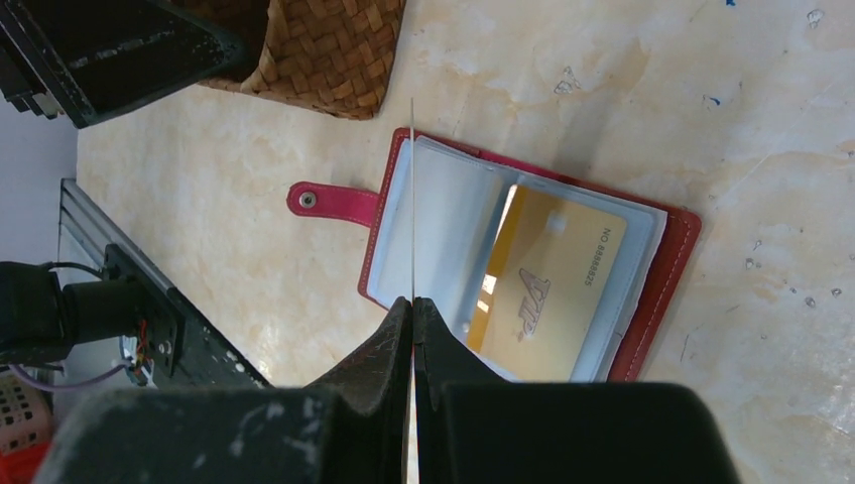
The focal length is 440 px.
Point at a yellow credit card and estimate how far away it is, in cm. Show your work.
Pixel: (560, 239)
Edges: (487, 270), (596, 306)
Apparent size = √((596 - 487)² + (306 - 270)²) = 115 px
Actual size ≈ 5.2 cm
Distance from the camera = focal length × actual size / apparent size = 440 × 5.2 / 115 = 19.9 cm
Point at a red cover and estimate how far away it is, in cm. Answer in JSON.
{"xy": [354, 206], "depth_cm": 26.5}
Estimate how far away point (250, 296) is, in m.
0.358
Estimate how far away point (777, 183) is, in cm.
15.0
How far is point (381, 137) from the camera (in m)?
0.258
